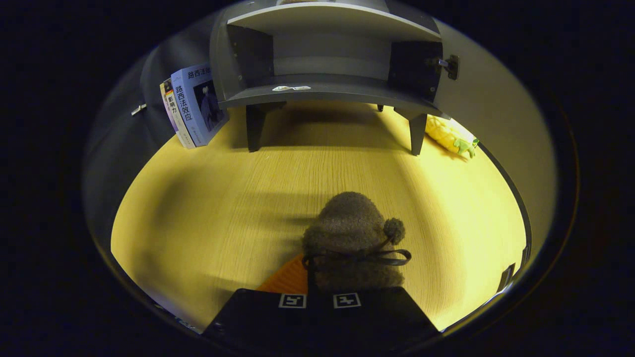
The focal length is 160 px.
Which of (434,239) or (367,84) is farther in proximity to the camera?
(367,84)

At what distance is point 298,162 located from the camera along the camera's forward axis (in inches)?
10.46

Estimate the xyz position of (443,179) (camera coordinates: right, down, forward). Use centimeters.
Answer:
(23.2, -1.2, 24.8)

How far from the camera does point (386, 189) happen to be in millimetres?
229

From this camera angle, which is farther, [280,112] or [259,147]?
[280,112]

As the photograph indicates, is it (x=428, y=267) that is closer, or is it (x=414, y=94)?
(x=428, y=267)

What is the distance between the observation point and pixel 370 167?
0.260 m

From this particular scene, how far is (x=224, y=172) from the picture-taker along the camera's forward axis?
249 millimetres

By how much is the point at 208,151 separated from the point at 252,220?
0.235 meters

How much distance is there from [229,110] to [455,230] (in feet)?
2.353

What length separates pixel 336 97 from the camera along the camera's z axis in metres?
0.191

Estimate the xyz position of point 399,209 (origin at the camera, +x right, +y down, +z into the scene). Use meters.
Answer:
(0.108, 0.039, 0.205)

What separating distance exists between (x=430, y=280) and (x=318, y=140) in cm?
32.9

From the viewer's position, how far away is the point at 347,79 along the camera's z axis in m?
0.288

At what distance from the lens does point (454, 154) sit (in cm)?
30.9

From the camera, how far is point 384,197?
22.0cm

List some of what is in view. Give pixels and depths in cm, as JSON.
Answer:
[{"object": "wooden table", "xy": [198, 208], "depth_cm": 19.7}, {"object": "shoe cabinet", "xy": [327, 91], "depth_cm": 18.6}]

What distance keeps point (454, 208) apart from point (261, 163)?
344mm
